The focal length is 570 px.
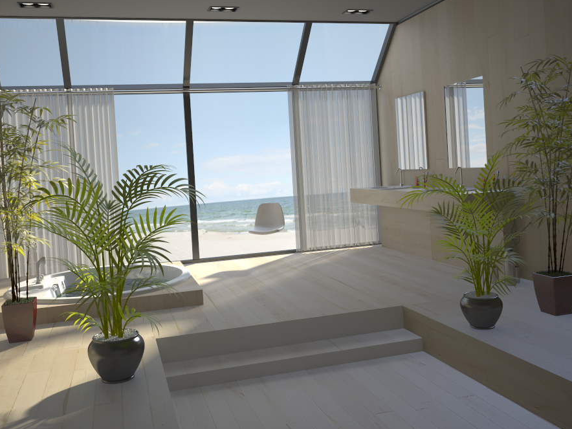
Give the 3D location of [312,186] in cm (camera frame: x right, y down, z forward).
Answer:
(33, -35, 717)

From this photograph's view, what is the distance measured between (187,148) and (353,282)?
2.72m

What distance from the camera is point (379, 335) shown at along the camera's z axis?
426 centimetres

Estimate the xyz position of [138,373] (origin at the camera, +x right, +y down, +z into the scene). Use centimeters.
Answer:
(-82, 88, 323)

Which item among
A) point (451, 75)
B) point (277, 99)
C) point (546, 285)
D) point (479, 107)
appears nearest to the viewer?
point (546, 285)

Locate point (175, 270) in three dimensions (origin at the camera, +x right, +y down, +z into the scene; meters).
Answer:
(-1.10, 0.55, 5.72)

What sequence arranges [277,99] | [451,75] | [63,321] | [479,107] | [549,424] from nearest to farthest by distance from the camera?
[549,424] < [63,321] < [479,107] < [451,75] < [277,99]

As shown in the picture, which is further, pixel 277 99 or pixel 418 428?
pixel 277 99

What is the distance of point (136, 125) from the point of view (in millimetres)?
16489

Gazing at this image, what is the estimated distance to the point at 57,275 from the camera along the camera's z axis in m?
5.75

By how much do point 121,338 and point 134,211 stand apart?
46.0ft

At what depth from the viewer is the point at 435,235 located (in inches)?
243

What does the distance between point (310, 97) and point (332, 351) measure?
3.95 metres

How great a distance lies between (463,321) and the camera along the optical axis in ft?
12.8

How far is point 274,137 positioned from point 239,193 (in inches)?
78.1

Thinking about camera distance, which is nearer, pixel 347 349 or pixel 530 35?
pixel 347 349

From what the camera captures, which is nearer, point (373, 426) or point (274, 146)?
point (373, 426)

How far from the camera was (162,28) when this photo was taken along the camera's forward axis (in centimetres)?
1650

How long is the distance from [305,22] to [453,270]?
322 cm

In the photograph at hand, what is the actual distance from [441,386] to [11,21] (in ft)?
49.8

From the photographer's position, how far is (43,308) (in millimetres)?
4416

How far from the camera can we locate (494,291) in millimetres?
4692

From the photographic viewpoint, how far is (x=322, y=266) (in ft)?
20.4
